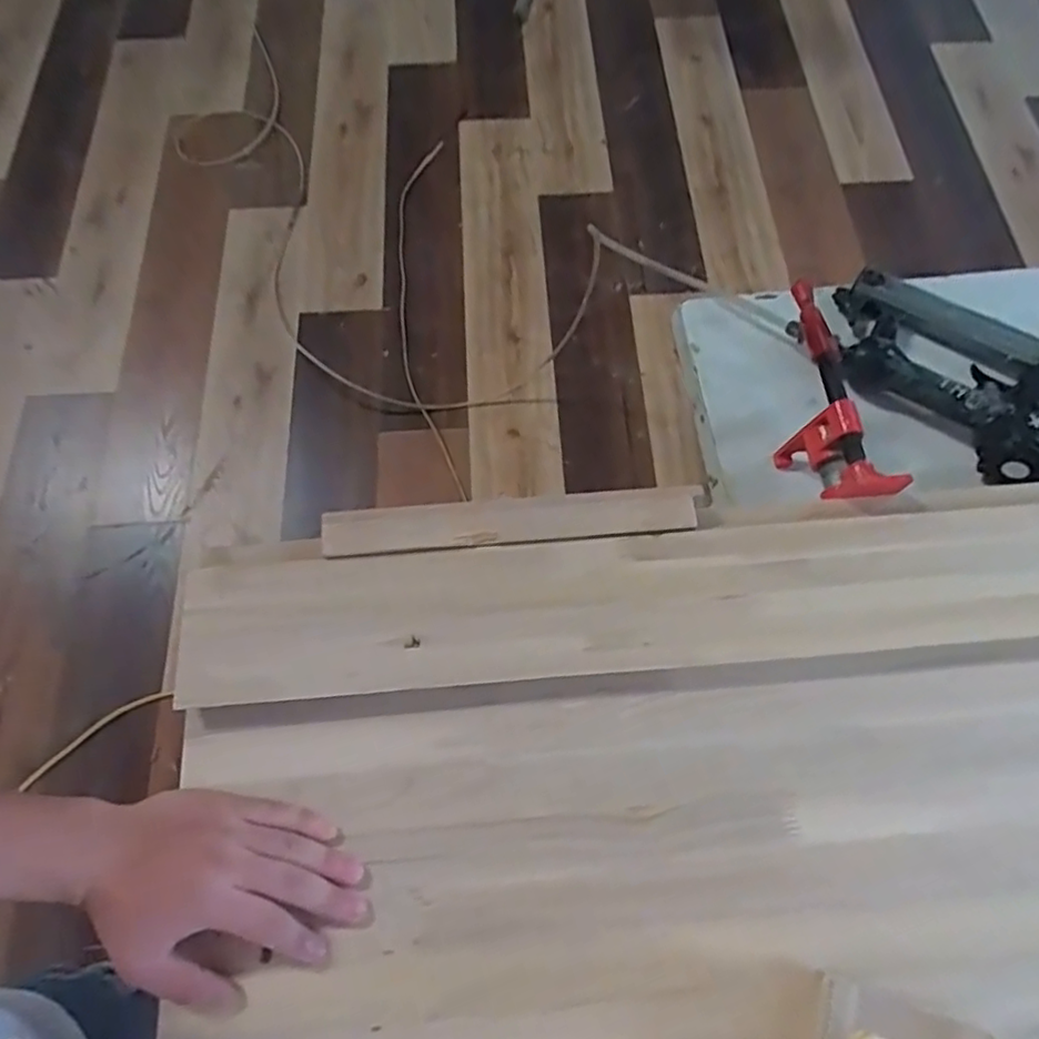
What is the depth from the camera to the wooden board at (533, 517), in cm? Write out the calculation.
Opposite edges: (320, 536), (697, 508)
Real span parallel to the image plane: about 27.6 cm
Span in the image = sqrt((697 - 320)^2 + (536 - 508)^2) = 378 px
Focal length: about 680 px
Distance from the camera = focal length * real span / span in the image = 680 * 27.6 / 378 = 49.7 cm
